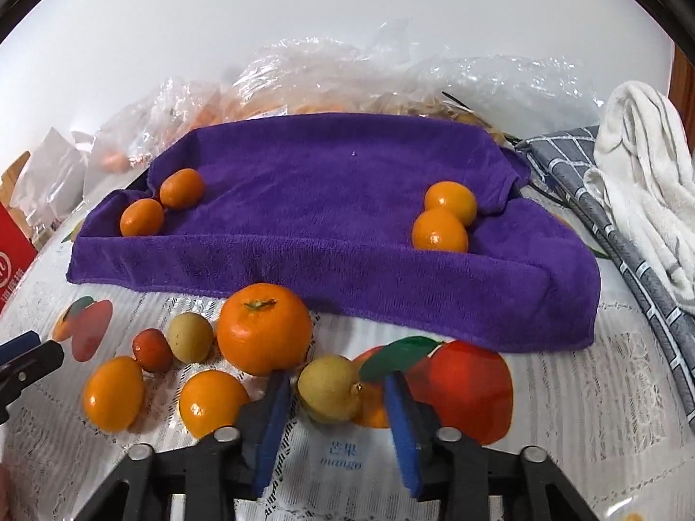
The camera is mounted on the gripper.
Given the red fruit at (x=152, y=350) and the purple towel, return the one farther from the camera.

the purple towel

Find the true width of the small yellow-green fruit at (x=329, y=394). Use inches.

about 1.0 in

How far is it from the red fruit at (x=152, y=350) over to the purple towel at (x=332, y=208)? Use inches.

about 5.9 in

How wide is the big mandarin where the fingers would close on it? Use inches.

about 1.6 in

